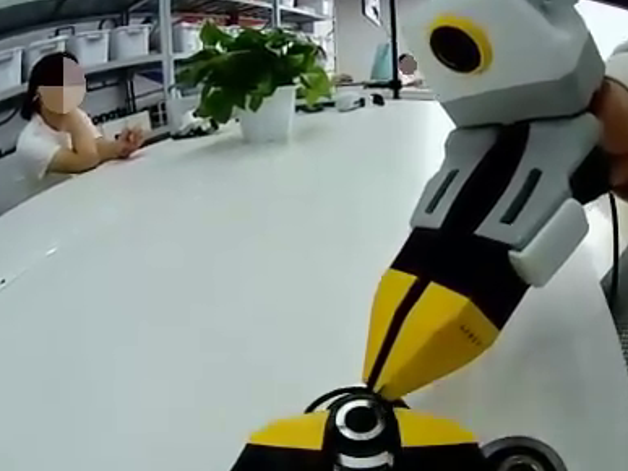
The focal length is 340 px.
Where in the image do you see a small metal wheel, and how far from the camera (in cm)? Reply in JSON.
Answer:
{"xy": [359, 445], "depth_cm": 11.1}

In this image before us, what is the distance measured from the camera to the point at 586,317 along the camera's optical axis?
16.6 centimetres

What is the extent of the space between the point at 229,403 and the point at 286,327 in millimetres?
63

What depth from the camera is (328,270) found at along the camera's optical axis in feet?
0.84

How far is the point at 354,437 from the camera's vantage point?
11.3cm

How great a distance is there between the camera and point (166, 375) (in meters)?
0.17

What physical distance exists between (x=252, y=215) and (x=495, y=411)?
12.07 inches

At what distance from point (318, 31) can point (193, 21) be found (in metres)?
2.08

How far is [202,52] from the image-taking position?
0.69 m

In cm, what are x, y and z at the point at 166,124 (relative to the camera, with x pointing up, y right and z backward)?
(94.3, -128.6, -263.6)

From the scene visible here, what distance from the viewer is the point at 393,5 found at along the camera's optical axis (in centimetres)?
176.2

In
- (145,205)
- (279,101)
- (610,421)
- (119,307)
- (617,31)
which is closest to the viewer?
(610,421)

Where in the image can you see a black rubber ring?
[330, 398]

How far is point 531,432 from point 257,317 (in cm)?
17.1

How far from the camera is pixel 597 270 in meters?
0.21

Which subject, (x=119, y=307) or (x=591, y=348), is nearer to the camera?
(x=591, y=348)

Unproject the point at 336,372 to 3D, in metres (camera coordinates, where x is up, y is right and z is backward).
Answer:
(-0.070, 0.010, -0.166)

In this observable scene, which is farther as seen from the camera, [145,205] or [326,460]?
[145,205]

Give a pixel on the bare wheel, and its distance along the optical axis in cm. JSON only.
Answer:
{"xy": [526, 468], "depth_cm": 8.4}

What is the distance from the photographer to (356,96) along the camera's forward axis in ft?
4.31
